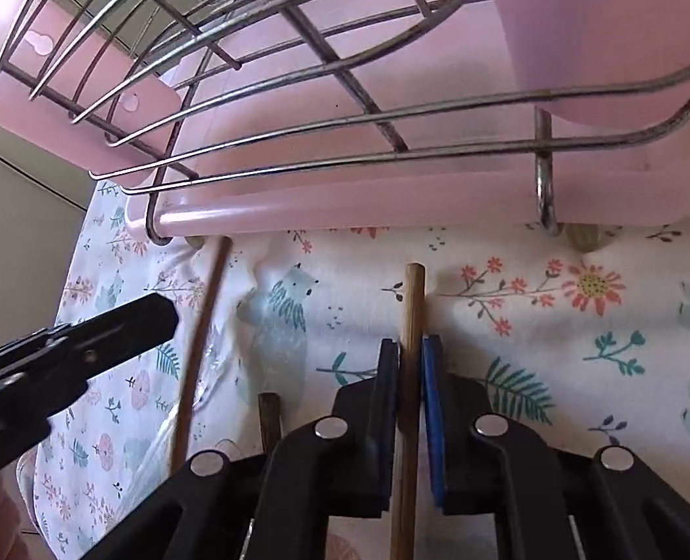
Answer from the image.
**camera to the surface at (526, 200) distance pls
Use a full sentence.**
The camera is separated from the surface at (526, 200) by 9.4 cm.

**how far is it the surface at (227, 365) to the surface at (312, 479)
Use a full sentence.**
The straight-line distance between the surface at (227, 365) and the surface at (312, 479) is 11.0 cm.

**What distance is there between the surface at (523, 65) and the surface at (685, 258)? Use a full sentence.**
From the surface at (523, 65) to the surface at (685, 258) it is 8.1 cm.

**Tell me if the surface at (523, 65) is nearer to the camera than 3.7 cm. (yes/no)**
no

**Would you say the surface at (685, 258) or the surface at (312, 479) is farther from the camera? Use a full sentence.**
Of the surface at (685, 258) and the surface at (312, 479), the one with the larger depth is the surface at (685, 258).

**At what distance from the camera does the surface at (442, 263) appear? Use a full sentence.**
The range from the camera to the surface at (442, 263) is 13.4 cm.

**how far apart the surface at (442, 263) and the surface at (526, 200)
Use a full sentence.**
The distance of the surface at (442, 263) from the surface at (526, 200) is about 4.4 cm.

